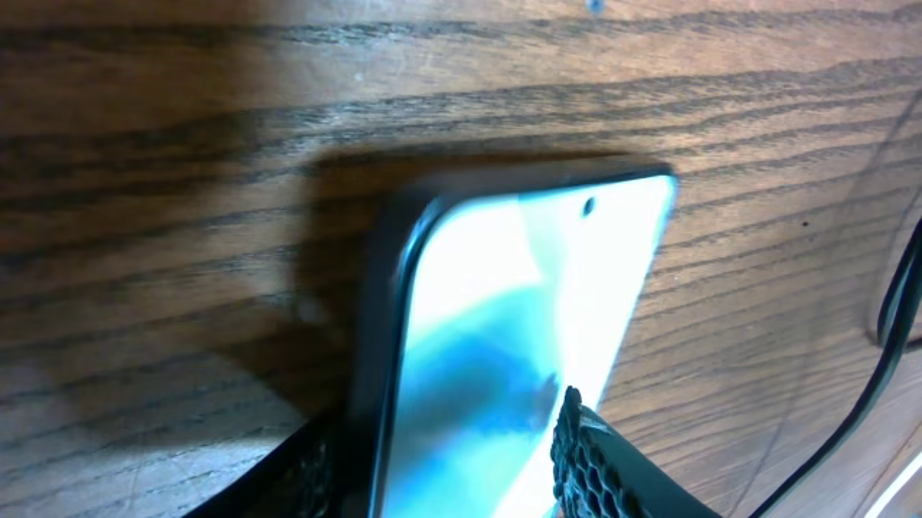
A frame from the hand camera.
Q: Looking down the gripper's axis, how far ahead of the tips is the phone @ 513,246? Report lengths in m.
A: 0.006 m
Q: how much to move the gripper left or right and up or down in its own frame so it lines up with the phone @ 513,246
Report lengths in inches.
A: 0.4 in right and 1.5 in up
